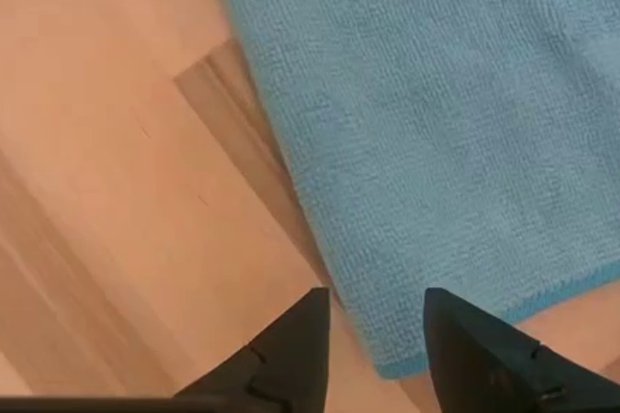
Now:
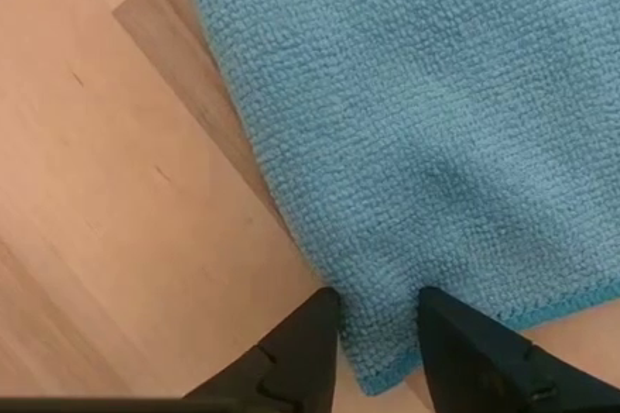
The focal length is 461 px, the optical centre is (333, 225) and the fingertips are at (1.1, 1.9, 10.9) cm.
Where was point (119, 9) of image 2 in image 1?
[178, 77]
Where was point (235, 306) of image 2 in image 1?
[256, 308]
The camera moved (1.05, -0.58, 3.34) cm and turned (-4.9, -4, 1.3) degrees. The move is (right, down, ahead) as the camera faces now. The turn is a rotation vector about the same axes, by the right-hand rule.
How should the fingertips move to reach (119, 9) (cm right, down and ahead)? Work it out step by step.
Same point in image 1: (178, 77)
Lens distortion: small
Without the rotation = (178, 77) rotated by (4.9, 4, -1.3) degrees = (205, 39)
Parallax in x = 205 - 119 = 86 px
Pixels from centre = 205 - 333 = -128 px
Depth = (focal length · move right - pixels from centre · move ahead) / parallax = (461 · 1.05 - (-128) · 3.34) / 86 = (484.05 - (-427.52)) / 86 = 911.57 / 86 = 10.6 cm
Right of the camera = (x - centre x) · depth / focal length = (119 - 333) · 10.6 / 461 = -4.9 cm
Down from the camera = (y - centre y) · depth / focal length = (9 - 225) · 10.6 / 461 = -5.0 cm
From the fingertips = (right, down, depth) - fingertips = (-4.9, -5.0, 10.6) - (1.1, 1.9, 10.9) = (-6.0, -6.9, -0.3) cm
Would the fingertips close on that exact spot? no
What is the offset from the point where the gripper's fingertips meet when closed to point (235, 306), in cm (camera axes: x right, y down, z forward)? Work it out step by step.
Same point in image 1: (256, 308)
Lens distortion: small
Without the rotation = (256, 308) rotated by (4.9, 4, -1.3) degrees = (291, 269)
Parallax in x = 291 - 235 = 56 px
Pixels from centre = 291 - 333 = -42 px
Depth = (focal length · move right - pixels from centre · move ahead) / parallax = (461 · 1.05 - (-42) · 3.34) / 56 = (484.05 - (-140.28)) / 56 = 624.33 / 56 = 11.1 cm
Right of the camera = (x - centre x) · depth / focal length = (235 - 333) · 11.1 / 461 = -2.4 cm
Down from the camera = (y - centre y) · depth / focal length = (306 - 225) · 11.1 / 461 = 2.0 cm
From the fingertips = (right, down, depth) - fingertips = (-2.4, 2.0, 11.1) - (1.1, 1.9, 10.9) = (-3.5, 0.1, 0.2) cm
Would the fingertips close on that exact spot? maybe
